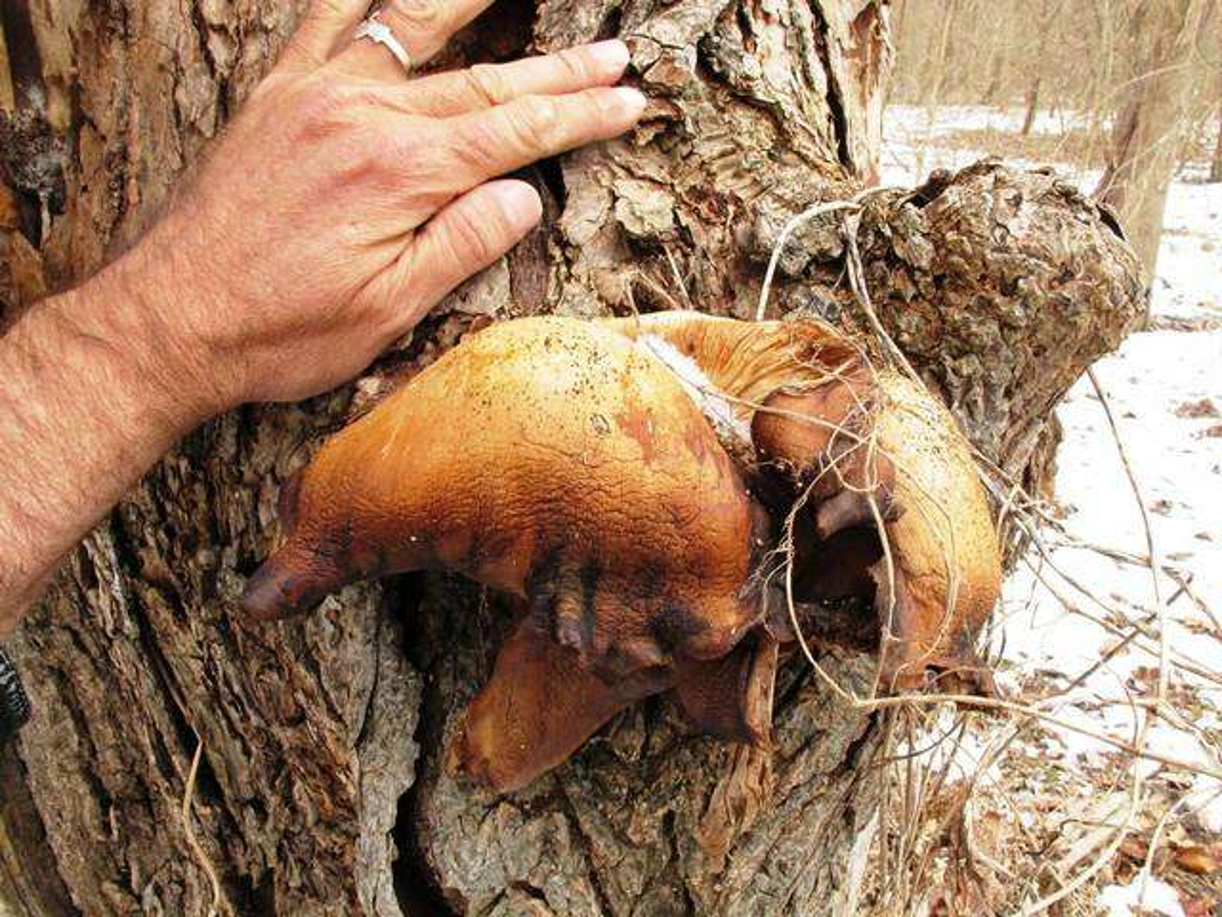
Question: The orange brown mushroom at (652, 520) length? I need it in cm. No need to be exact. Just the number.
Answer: 24

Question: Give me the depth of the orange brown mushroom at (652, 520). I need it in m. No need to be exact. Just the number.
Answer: 0.43

